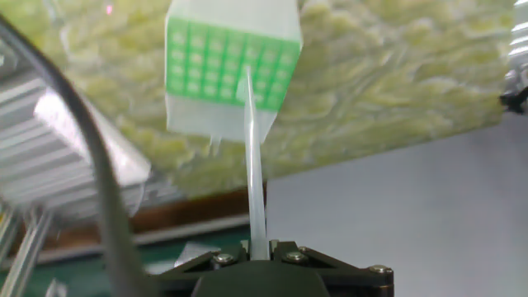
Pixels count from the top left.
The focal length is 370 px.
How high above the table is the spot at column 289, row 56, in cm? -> 13.6 centimetres
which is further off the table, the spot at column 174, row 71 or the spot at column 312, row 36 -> the spot at column 174, row 71
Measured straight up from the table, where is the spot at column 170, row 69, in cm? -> 13.6 centimetres
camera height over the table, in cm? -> 42.4 centimetres
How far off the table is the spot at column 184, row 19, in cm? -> 12.8 centimetres
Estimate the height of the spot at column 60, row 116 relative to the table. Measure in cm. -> 2.6 centimetres
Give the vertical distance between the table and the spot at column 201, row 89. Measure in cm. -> 13.7 centimetres
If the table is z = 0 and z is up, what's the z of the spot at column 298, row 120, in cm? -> 0.0 centimetres
